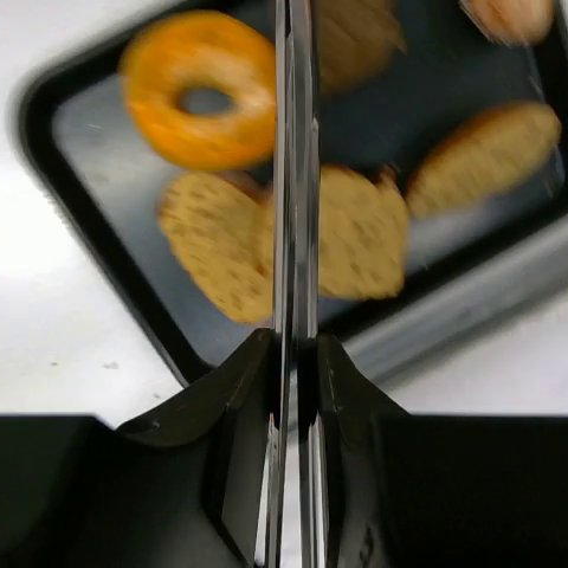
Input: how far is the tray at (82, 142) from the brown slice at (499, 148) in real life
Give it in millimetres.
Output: It comes to 268 mm.
